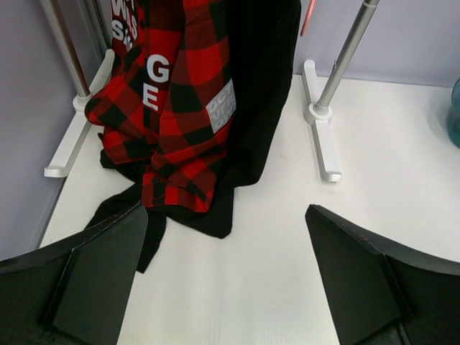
Measure the gap from the fingertips to the red-and-black check shirt at [155, 108]. I need it in inches. No need to be exact. Tell me briefly.
The red-and-black check shirt at [155, 108] is located 11 inches from the end effector's fingertips.
